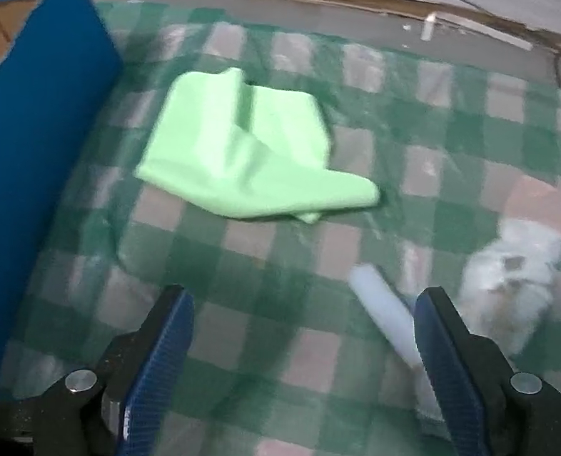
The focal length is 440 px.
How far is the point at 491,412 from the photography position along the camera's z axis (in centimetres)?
6.9

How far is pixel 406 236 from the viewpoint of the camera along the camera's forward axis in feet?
0.886

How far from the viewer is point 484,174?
276 millimetres

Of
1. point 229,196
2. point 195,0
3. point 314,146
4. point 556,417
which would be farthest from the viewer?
point 195,0

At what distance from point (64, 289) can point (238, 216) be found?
12.4cm

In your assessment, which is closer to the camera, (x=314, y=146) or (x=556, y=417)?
(x=556, y=417)

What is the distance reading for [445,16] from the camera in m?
0.777

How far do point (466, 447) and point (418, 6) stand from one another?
900 millimetres

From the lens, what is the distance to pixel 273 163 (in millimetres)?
279

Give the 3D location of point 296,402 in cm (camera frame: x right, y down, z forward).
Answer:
(0.8, 10.0, 23.8)

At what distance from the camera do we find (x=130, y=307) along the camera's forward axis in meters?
0.249

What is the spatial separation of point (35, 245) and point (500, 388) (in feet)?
0.980

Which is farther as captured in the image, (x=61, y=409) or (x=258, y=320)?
(x=258, y=320)

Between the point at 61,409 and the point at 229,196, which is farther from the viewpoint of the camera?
the point at 229,196

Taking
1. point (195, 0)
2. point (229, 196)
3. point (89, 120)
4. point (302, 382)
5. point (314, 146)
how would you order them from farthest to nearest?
point (195, 0), point (89, 120), point (314, 146), point (229, 196), point (302, 382)

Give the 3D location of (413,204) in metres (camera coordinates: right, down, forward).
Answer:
(0.086, -0.014, 0.276)

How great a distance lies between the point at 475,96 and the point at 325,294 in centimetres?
17.7

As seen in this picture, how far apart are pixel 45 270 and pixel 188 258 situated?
103 mm

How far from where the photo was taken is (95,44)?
29.7cm

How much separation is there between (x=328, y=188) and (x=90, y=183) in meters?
0.165

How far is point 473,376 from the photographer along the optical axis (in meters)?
0.078

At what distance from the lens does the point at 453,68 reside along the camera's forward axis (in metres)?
0.288

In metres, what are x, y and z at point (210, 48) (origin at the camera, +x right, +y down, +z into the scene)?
(-0.054, -0.136, 0.314)
